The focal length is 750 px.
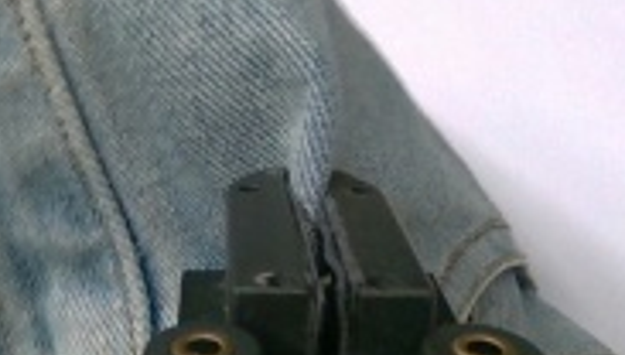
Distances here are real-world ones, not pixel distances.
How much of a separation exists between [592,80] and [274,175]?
0.176 meters

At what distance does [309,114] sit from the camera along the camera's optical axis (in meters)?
0.143

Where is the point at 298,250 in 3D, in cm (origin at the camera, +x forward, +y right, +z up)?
(9.1, -0.2, -0.9)

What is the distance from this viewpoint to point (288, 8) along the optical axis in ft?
0.499

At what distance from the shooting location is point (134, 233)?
15.5 cm

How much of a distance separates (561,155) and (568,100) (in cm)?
2.5

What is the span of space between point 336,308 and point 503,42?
22.4 centimetres

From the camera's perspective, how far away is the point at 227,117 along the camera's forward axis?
15.2cm

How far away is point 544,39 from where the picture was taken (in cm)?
28.7

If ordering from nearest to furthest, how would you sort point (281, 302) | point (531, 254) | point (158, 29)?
point (281, 302) < point (158, 29) < point (531, 254)

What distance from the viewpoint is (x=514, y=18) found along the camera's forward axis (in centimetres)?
29.7

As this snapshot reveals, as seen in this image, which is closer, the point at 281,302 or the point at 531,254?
the point at 281,302

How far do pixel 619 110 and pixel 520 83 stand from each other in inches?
1.32

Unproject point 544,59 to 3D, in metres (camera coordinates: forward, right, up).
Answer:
(0.280, 0.083, 0.043)

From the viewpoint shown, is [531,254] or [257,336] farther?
[531,254]

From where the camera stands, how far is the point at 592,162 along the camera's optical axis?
0.247m

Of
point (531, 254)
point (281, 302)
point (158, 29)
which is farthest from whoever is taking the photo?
point (531, 254)

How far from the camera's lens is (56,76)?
15.4 centimetres

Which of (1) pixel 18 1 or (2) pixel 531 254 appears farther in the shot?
(2) pixel 531 254

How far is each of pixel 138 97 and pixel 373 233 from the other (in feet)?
0.253

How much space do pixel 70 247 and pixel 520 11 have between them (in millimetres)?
210

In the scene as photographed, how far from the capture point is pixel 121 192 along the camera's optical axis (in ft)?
0.509

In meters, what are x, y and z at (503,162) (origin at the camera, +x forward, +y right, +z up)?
(0.252, 0.062, 0.005)
